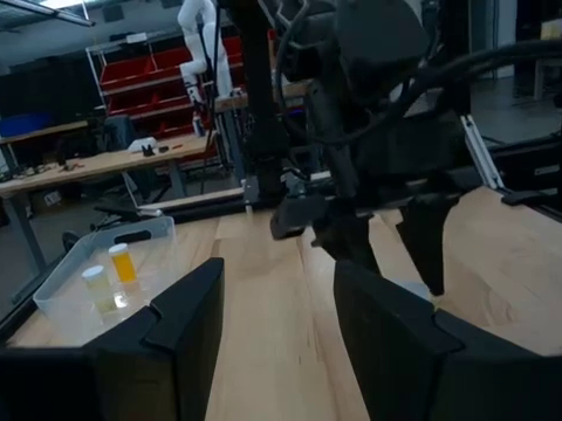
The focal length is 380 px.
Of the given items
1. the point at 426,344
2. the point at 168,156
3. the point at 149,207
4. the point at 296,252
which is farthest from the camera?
the point at 168,156

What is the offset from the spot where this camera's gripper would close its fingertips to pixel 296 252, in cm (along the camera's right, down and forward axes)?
(2.0, 4.0, 44.3)

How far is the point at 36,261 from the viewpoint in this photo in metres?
2.788

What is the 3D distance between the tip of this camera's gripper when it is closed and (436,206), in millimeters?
232

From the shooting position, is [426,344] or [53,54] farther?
[53,54]

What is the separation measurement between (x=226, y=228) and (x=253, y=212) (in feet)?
0.255

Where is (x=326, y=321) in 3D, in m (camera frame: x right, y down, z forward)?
(0.046, 0.114, 0.394)

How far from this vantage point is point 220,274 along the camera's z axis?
94mm

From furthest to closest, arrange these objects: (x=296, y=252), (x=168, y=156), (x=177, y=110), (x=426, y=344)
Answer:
(x=177, y=110) → (x=168, y=156) → (x=296, y=252) → (x=426, y=344)

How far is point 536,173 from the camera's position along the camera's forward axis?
0.695m

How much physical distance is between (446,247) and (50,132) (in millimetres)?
3660

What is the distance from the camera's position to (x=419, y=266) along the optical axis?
32.0 centimetres

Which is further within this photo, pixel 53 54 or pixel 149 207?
pixel 53 54

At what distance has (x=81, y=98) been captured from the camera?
4.416 meters

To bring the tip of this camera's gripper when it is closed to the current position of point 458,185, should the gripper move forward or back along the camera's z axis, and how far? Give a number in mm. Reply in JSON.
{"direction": "forward", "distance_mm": 181}

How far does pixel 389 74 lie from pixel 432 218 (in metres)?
0.129

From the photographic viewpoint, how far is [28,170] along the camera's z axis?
2.709m

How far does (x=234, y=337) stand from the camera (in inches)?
15.29

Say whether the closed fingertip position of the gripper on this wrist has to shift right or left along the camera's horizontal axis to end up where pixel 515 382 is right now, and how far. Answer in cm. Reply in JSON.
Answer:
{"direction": "right", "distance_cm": 2.6}

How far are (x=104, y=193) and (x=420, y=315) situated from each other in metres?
3.868

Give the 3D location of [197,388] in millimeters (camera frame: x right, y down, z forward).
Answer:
(-17, 36, 74)

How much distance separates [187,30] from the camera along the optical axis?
215.5 cm

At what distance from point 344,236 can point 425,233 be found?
0.067m

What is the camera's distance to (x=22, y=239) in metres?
2.715

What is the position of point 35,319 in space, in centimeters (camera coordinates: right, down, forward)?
(-34.1, 15.2, 49.7)

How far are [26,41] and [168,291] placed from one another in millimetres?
5830

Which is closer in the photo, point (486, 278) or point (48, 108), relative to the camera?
point (486, 278)
